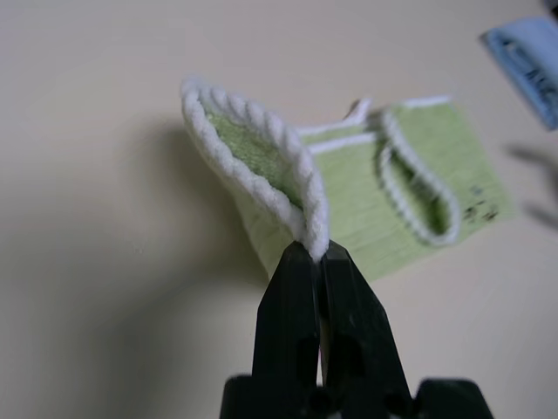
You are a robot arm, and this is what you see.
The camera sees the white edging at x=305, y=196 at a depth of 11.5 cm.
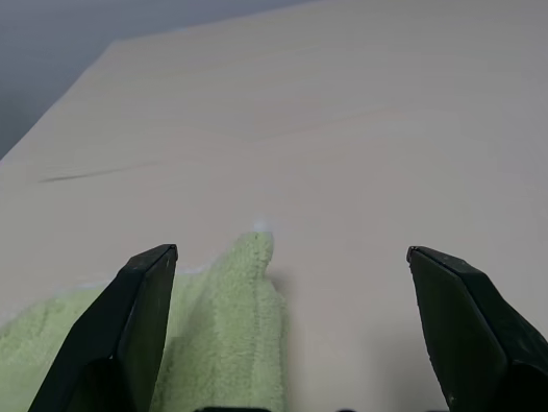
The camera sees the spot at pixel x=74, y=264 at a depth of 23.9 cm.
